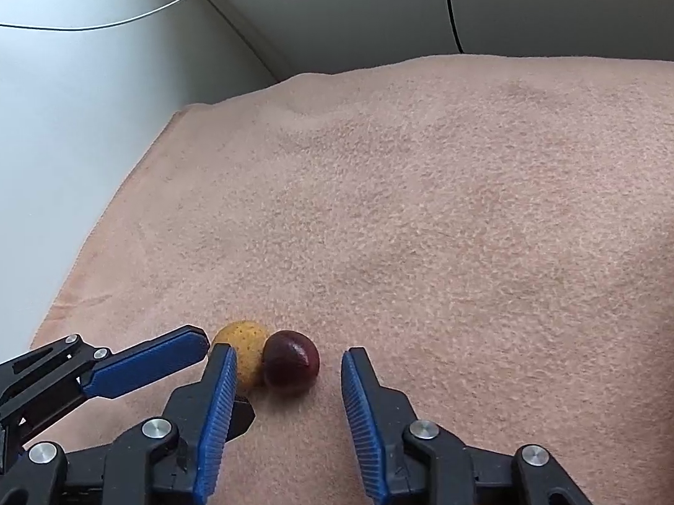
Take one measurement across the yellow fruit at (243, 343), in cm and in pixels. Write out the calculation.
Actual size ≈ 2.5 cm
Edges: (232, 322), (261, 377)
Apparent size = √((261 − 232)² + (377 − 322)²) = 62 px
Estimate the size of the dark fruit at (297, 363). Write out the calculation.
Actual size ≈ 2.1 cm
Edges: (262, 363), (319, 363)
Apparent size = 319 − 262 = 57 px
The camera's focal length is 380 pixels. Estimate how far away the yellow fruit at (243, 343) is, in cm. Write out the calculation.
Distance from the camera = focal length × actual size / apparent size = 380 × 2.5 / 62 = 15.3 cm
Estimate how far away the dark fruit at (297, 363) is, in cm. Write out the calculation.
Distance from the camera = focal length × actual size / apparent size = 380 × 2.1 / 57 = 14.0 cm
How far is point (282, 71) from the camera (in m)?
0.455
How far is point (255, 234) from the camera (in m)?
0.205
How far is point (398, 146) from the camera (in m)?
0.171
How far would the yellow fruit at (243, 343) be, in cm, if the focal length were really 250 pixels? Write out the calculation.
Distance from the camera = focal length × actual size / apparent size = 250 × 2.5 / 62 = 10.1 cm
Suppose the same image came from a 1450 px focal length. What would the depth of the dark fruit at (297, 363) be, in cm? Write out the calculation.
Distance from the camera = focal length × actual size / apparent size = 1450 × 2.1 / 57 = 53.4 cm
